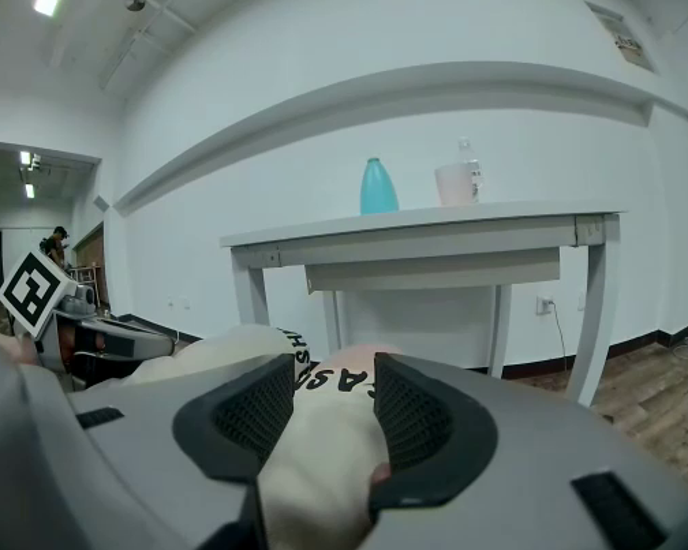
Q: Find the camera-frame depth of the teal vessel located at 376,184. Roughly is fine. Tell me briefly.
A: Approximately 393 mm.
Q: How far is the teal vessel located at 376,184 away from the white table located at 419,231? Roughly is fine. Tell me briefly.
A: Roughly 147 mm in a straight line.
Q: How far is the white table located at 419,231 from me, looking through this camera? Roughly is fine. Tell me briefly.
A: Close to 316 mm.
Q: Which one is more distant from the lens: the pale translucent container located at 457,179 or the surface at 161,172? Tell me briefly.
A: The surface at 161,172, it's more distant.
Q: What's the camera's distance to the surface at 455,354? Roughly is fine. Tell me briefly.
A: Maybe 907 mm.
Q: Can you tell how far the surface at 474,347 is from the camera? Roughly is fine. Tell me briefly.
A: The depth is 872 mm.
